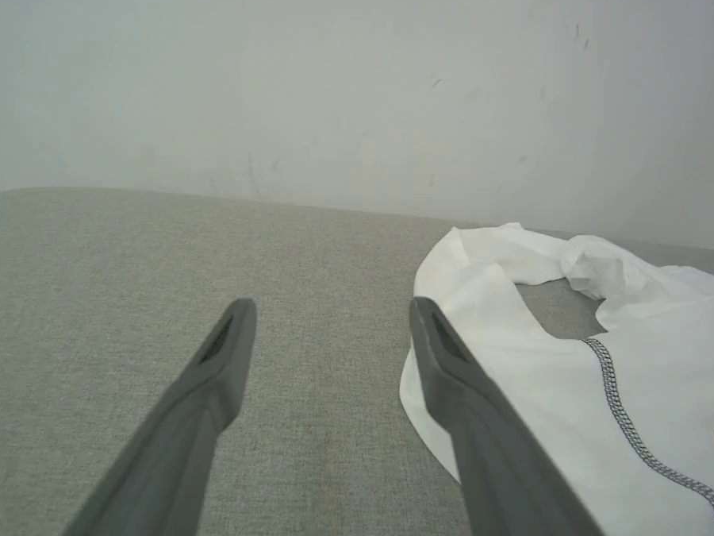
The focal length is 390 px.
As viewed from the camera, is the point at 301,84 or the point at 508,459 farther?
the point at 301,84

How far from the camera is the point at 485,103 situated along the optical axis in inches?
20.66

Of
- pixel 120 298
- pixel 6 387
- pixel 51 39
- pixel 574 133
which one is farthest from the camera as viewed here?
pixel 574 133

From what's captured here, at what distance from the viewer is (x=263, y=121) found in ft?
1.730

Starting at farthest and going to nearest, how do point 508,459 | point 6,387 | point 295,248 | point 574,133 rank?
point 574,133 > point 295,248 > point 6,387 > point 508,459

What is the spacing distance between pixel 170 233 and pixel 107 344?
0.137 m

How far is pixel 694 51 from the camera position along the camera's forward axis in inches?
19.45

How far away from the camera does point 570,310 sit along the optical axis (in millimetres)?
306

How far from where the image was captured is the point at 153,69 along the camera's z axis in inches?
19.06

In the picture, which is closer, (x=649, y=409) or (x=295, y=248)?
(x=649, y=409)

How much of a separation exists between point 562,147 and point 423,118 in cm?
20.9

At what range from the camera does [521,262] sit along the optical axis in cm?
34.6

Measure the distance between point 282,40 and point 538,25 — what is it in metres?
0.312

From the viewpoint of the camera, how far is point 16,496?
0.153 meters

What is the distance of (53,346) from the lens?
218 millimetres

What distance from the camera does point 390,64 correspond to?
49.4 centimetres

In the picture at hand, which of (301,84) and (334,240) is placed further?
(301,84)

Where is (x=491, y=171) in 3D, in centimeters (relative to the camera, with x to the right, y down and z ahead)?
(19.8, -14.2, 57.7)

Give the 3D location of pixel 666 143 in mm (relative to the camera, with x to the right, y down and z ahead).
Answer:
(451, -182, 562)

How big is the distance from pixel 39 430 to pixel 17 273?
0.499ft

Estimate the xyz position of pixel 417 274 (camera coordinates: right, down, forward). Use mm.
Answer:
(50, 6, 319)

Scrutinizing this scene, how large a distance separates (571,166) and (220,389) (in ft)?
2.074

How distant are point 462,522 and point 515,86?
52.0cm
